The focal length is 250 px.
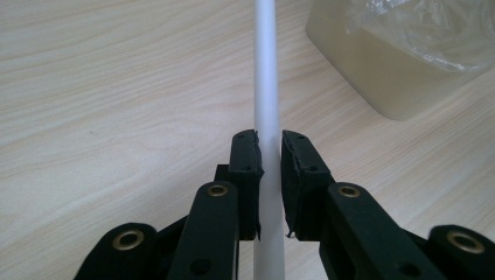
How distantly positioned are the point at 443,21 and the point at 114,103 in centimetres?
22.3

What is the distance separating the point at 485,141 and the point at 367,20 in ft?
0.56

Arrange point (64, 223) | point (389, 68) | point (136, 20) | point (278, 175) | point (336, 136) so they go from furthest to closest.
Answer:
point (136, 20), point (336, 136), point (389, 68), point (64, 223), point (278, 175)

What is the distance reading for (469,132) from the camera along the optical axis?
224 mm

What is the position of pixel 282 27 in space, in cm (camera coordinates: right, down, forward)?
(3.5, -11.5, 25.8)

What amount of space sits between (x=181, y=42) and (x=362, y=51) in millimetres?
157

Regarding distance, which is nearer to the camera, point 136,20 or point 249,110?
point 249,110

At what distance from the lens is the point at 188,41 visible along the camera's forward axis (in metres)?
0.23

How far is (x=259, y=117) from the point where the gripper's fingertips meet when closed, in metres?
0.02

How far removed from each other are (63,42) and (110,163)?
0.13m

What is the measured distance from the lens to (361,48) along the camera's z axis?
19.8 cm

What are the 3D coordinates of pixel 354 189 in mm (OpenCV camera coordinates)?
(31, 14, 74)

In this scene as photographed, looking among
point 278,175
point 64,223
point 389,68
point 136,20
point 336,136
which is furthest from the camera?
point 136,20

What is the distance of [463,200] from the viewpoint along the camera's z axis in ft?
0.63

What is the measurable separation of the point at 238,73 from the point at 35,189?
0.17 meters

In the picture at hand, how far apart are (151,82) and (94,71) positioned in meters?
0.05

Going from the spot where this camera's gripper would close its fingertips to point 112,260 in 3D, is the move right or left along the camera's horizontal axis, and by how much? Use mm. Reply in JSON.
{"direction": "left", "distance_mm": 38}

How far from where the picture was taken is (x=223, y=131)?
0.20 meters

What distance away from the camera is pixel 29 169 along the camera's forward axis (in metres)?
0.17

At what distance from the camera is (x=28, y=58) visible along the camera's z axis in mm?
206

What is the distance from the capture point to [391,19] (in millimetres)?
145

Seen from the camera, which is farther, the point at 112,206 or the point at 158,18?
the point at 158,18

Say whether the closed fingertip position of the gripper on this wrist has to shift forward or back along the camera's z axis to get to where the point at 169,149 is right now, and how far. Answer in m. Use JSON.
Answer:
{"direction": "forward", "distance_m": 0.071}

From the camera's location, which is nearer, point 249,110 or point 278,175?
point 278,175

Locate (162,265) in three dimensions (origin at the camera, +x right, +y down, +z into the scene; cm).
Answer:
(-2.1, 3.1, 6.2)

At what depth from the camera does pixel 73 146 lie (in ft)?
0.58

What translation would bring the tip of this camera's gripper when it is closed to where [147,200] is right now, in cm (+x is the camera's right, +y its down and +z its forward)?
(-7.5, 3.2, 5.3)
